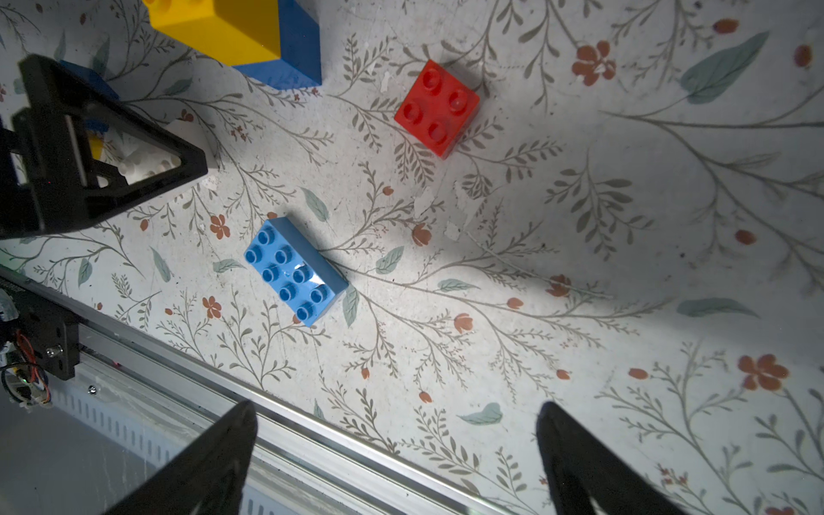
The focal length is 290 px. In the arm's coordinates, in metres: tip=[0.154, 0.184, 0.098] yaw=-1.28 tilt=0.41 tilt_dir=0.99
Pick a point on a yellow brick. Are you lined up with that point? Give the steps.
Yellow brick: at (230, 29)
Spot straight below the gripper: (440, 315)
Gap right in the picture: about -0.078 m
Gap up in the picture: about 0.129 m
Picture right, in the arm's axes = (cos(yaw), sin(yaw)) = (cos(-1.28), sin(-1.28)) = (0.287, -0.958)
Picture up, in the arm's axes = (-sin(yaw), cos(yaw)) = (0.958, 0.287)
Move = gap right * picture right + gap up * picture up = -0.078 * (0.287, -0.958) + 0.129 * (0.958, 0.287) = (0.101, 0.112) m
New position = tip + move = (0.154, 0.184) + (0.101, 0.112) = (0.255, 0.296) m
Distance to move = sqrt(0.101^2 + 0.112^2) = 0.151 m
Lined up (within 0.02 m)? 0.151 >= 0.02, so no
